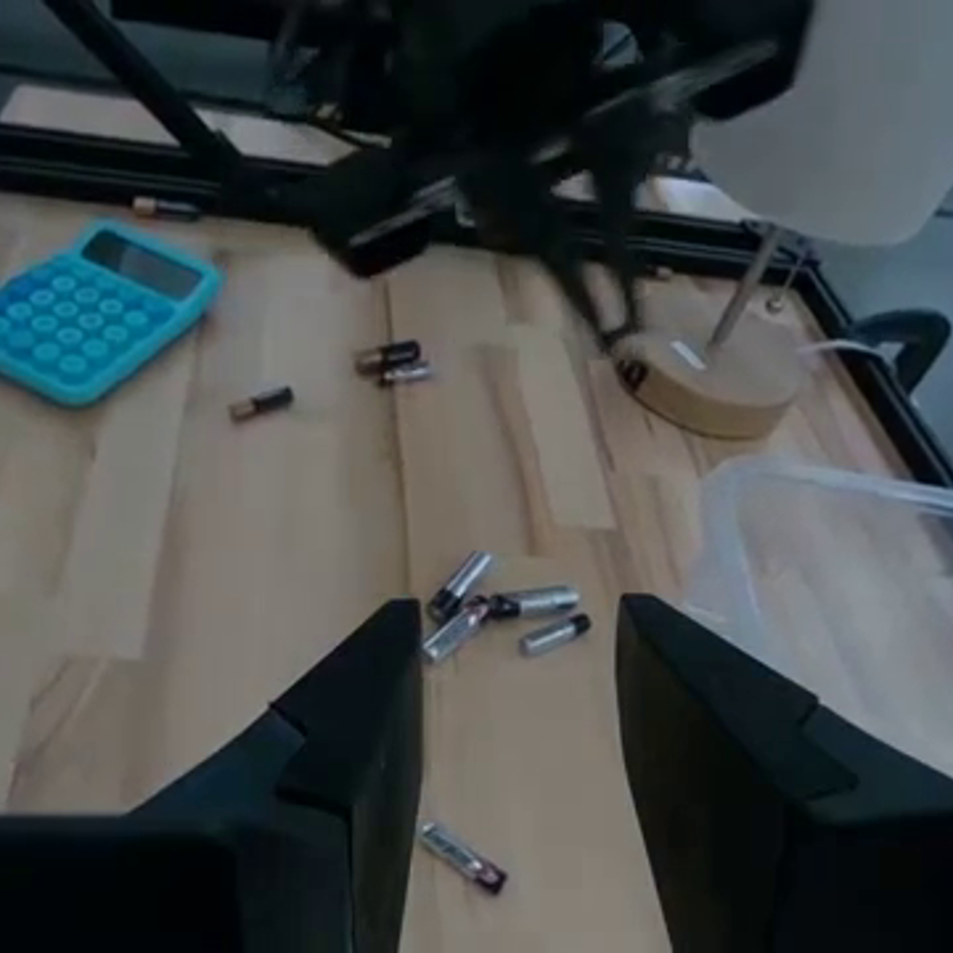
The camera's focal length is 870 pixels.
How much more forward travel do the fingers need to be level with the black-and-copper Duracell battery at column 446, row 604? Along the tool axis, the black-and-copper Duracell battery at column 446, row 604 sits beyond the tool tip by 32.0 cm.
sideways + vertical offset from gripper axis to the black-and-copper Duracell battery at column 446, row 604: The in-plane displacement from the gripper axis to the black-and-copper Duracell battery at column 446, row 604 amounts to 0.1 cm right and 17.1 cm down.
